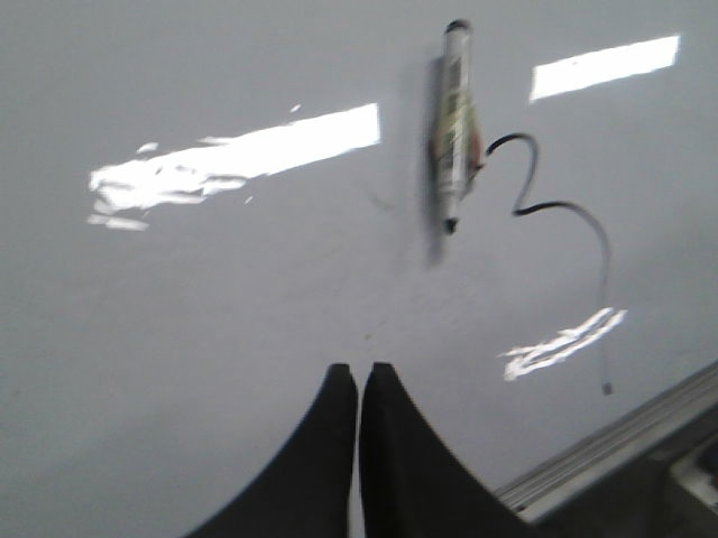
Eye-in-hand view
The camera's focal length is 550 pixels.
Quick one: depth of pixel (101, 521), in centimetres? 19.3 cm
How far into the scene is pixel (543, 276), counting from the camera, in centimetres? 28.8 cm
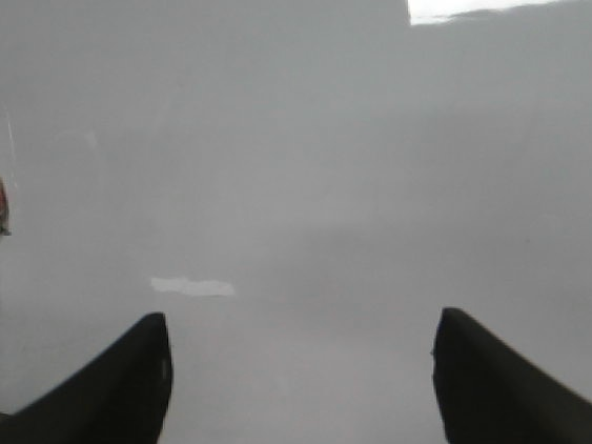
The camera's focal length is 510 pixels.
Quick one: depth of pixel (552, 406), in centimetres? 7.6 cm
How far into the scene is pixel (373, 277), counting from the camera, in centimetres? 25.3 cm
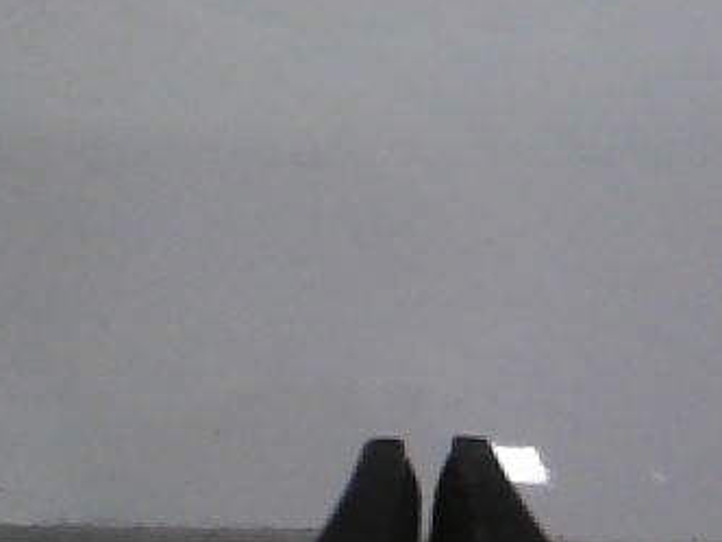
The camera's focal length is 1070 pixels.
Quick one: depth of pixel (483, 425), in centimetres? 15.9 cm
How far into the scene is pixel (179, 512), counting from the camera, in centimetres? 15.7 cm
